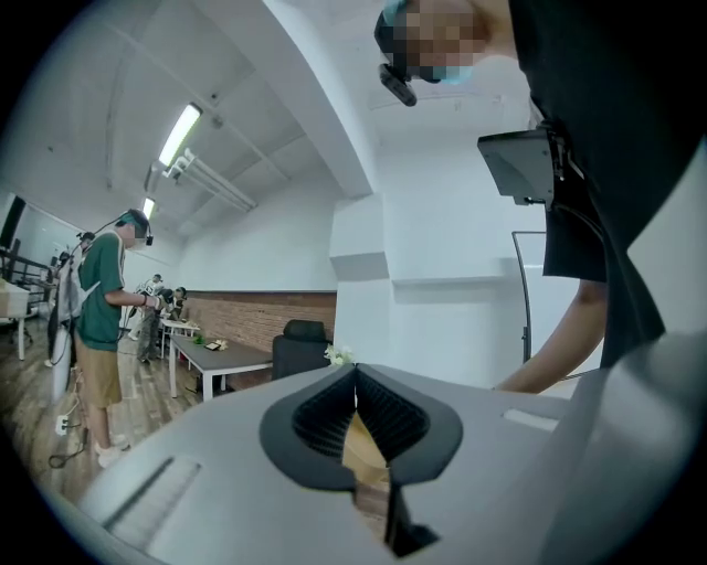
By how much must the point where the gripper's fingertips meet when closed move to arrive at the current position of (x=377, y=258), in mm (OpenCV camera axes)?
(151, -218, 971)

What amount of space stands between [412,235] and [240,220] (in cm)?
269.8

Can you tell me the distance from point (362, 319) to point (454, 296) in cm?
68.5

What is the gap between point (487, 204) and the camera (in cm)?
100.9

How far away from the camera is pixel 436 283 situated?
1.136 metres

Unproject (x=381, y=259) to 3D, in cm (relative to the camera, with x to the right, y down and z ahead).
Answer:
(18.7, -15.6, 107.5)

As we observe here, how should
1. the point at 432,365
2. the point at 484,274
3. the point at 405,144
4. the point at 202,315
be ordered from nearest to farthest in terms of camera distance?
the point at 484,274 < the point at 432,365 < the point at 405,144 < the point at 202,315

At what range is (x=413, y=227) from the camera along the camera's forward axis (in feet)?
3.911

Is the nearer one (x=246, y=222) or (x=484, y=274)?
(x=484, y=274)

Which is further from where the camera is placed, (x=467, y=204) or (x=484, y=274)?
(x=467, y=204)

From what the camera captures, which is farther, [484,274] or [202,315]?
[202,315]

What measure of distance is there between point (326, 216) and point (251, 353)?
1.588m

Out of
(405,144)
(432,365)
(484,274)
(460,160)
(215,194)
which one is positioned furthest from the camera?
(215,194)

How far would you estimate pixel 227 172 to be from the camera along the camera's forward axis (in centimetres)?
200.1

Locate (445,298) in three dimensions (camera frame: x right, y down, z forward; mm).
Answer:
(674, 108, 1123)

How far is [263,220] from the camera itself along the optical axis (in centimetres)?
206.7

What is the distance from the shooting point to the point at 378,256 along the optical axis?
1.069 m

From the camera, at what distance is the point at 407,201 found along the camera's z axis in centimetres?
127.1

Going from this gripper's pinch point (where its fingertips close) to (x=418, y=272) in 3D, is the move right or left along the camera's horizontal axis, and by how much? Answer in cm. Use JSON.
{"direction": "right", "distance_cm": 43.7}

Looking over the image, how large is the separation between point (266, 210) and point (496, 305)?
2.779 meters

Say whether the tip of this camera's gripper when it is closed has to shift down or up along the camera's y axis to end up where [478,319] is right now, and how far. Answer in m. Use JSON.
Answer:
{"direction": "down", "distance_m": 0.197}

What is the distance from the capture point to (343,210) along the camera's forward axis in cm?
126.5

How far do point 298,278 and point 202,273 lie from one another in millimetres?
2562

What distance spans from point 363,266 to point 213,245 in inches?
123.41

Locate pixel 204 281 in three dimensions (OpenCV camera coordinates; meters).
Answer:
(-2.657, -0.032, 2.428)

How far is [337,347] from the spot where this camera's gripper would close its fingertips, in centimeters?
112.7

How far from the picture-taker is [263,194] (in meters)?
2.284
